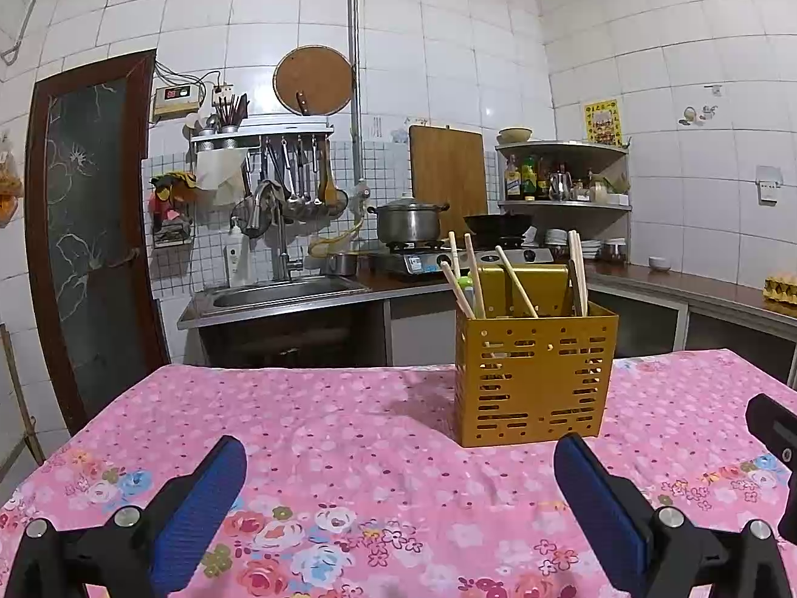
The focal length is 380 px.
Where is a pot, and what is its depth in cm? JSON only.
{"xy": [407, 223], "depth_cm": 134.6}
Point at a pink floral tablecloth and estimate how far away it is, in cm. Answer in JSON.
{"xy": [350, 482], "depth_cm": 30.4}
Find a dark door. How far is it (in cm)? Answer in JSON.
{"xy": [88, 233], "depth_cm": 114.5}
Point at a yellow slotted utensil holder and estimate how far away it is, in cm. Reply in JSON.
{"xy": [535, 378], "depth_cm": 32.9}
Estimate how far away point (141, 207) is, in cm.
122.1
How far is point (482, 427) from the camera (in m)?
0.35
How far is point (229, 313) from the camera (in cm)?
94.9
